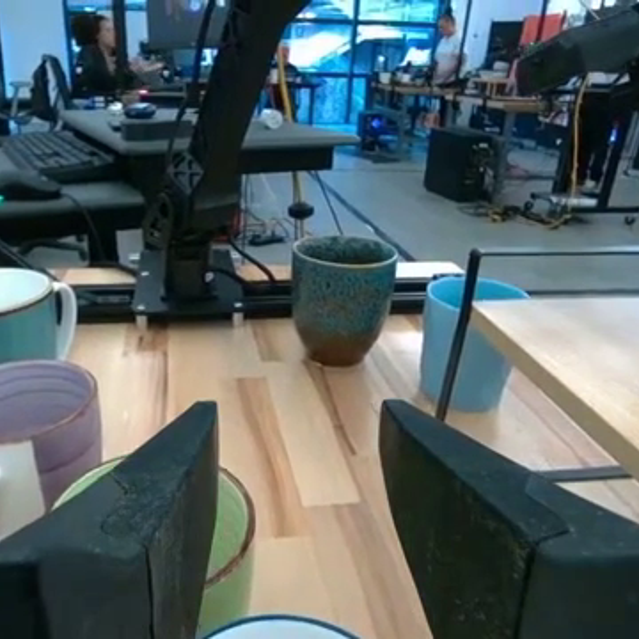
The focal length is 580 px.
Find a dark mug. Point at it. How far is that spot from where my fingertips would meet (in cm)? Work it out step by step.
Where the fingertips would meet: at (307, 421), depth ≈ 10.9 cm
Dark mug: at (329, 299), depth ≈ 53.0 cm
Ahead = object depth − fingertip depth = 53.0 − 10.9 = 42.1 cm
Right of the fingertips ≈ 6.0 cm
Down from the fingertips ≈ -4.1 cm
Total distance = √(ahead² + right² + down²) = √(42.1² + 6.0² + (-4.1)²) = 42.7 cm
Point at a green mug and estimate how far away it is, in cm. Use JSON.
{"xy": [229, 558], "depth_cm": 22.7}
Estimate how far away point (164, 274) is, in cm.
71.5
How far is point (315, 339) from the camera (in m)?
0.561
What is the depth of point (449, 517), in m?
0.078
